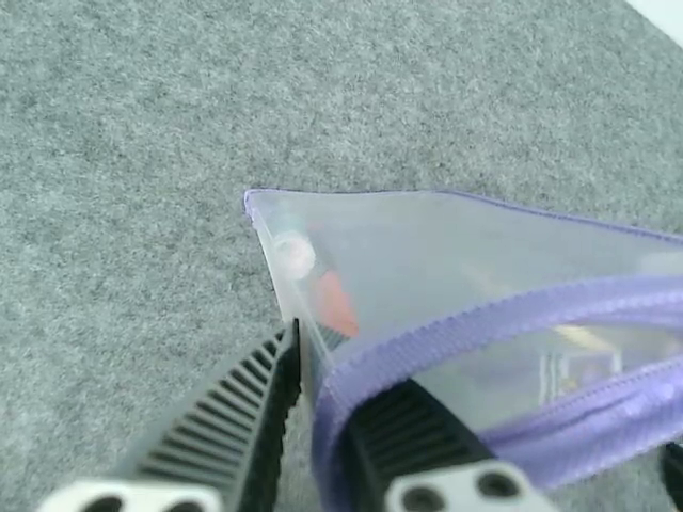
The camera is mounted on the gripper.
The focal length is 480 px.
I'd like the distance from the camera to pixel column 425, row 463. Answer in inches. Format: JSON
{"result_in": 3.2}
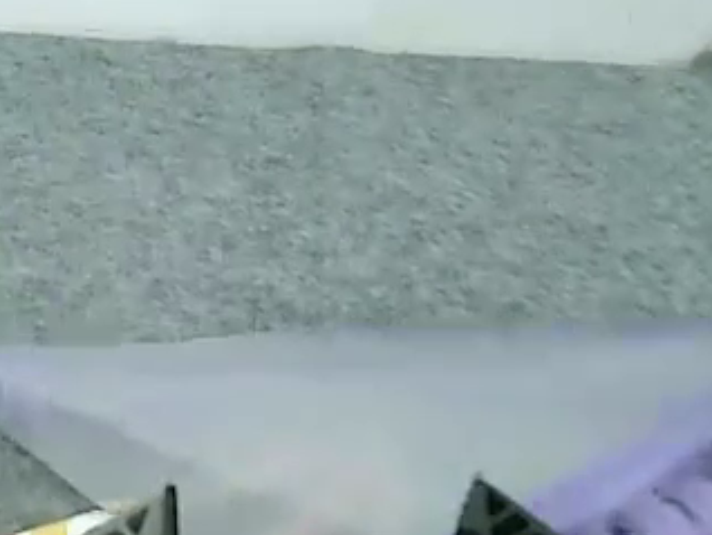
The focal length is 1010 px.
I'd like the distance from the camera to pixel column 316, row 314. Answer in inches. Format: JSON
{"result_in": 15.3}
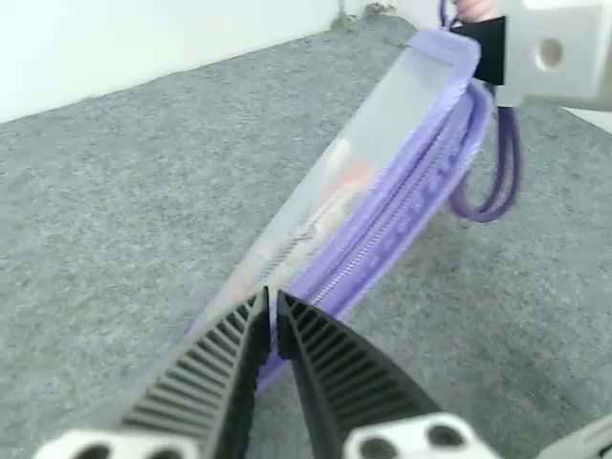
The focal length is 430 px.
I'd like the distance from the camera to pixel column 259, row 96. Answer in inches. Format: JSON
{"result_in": 19.4}
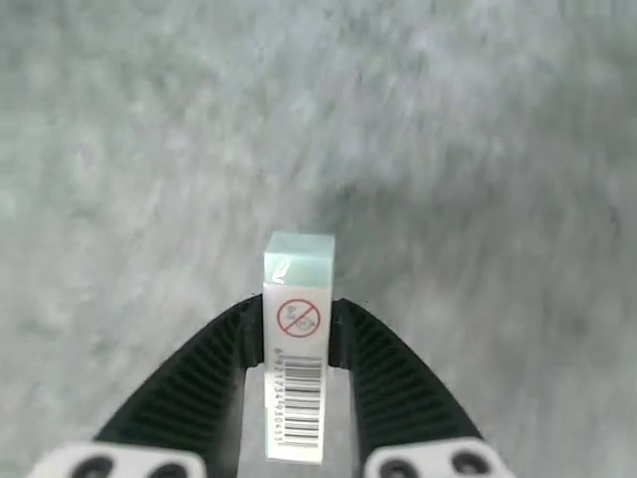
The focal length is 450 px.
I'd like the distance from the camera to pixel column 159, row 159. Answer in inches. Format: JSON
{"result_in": 5.2}
